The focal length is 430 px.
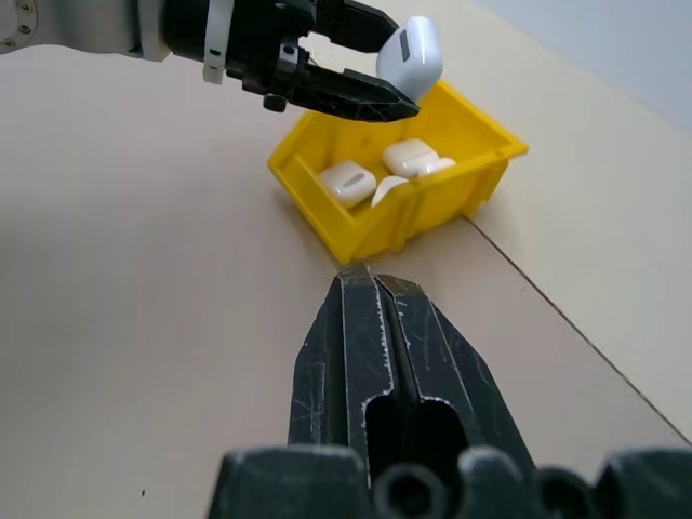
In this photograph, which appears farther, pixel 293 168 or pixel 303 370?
pixel 293 168

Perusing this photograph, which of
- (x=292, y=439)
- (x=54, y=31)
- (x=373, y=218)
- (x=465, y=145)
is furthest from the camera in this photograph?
(x=465, y=145)

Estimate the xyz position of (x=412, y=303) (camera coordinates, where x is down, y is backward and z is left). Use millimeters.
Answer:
(8, -74, -12)

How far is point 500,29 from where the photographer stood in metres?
0.70

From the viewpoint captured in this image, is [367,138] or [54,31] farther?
[367,138]

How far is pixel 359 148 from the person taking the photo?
377mm

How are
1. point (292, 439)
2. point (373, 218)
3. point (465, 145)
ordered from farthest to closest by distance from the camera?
point (465, 145) → point (373, 218) → point (292, 439)

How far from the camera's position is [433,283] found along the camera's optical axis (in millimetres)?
332

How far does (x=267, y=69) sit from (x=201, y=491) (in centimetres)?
23.2

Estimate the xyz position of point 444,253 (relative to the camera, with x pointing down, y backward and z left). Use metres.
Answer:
(-0.003, -0.355, -0.085)

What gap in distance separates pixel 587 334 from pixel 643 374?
0.04m

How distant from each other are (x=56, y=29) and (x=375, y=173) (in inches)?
10.04

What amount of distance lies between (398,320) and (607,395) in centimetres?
30.0

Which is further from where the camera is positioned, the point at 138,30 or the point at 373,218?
the point at 373,218

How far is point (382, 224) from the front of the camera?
11.43 inches

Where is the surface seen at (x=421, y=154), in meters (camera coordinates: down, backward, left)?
(-0.096, -0.393, -0.073)

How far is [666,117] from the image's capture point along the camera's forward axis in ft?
1.82

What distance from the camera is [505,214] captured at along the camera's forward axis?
397mm

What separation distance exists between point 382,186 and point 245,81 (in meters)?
0.16

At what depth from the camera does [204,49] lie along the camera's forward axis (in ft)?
0.75

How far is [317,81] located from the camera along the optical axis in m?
0.23

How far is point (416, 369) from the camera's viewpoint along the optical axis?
0.203 feet
